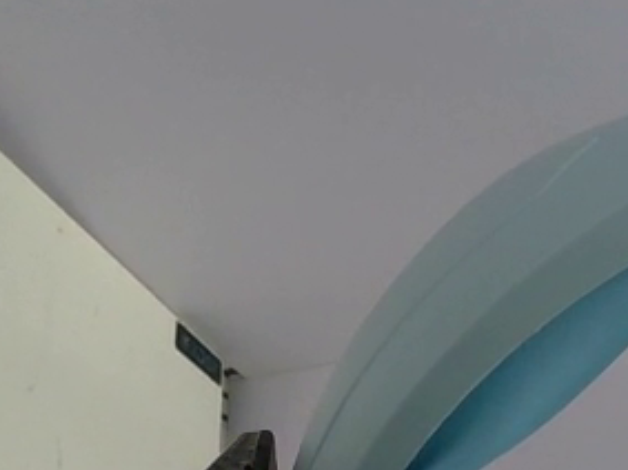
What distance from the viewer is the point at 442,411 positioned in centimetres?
10.4

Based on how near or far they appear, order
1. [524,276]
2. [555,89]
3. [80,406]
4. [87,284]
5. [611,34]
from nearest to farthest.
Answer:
[524,276], [611,34], [555,89], [80,406], [87,284]

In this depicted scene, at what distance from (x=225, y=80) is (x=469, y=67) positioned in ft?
0.609

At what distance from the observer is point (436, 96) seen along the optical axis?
70.1 centimetres

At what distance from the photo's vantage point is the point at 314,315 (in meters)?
0.972

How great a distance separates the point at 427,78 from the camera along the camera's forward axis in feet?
2.250

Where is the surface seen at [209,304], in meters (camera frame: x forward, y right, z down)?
(0.950, -0.112, 0.077)

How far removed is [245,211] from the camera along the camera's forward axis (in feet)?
2.681

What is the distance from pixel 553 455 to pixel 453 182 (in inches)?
13.16

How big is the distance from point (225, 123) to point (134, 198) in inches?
5.15

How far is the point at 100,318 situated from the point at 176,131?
0.651 feet

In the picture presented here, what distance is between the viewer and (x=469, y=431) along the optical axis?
4.29 inches

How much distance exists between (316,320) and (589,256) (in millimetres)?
886

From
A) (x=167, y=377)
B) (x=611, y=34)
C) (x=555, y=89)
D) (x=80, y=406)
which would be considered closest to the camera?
(x=611, y=34)

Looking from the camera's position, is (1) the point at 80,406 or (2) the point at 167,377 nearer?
(1) the point at 80,406

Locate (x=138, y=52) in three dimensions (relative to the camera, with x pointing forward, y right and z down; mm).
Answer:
(665, -127, -131)

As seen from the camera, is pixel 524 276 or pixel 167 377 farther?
pixel 167 377

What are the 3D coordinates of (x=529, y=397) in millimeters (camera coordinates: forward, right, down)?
(110, 28, 21)

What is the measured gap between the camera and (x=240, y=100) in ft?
2.314

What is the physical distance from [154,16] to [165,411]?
414 mm

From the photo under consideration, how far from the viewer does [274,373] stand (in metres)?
1.084

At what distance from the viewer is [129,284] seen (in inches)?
34.49
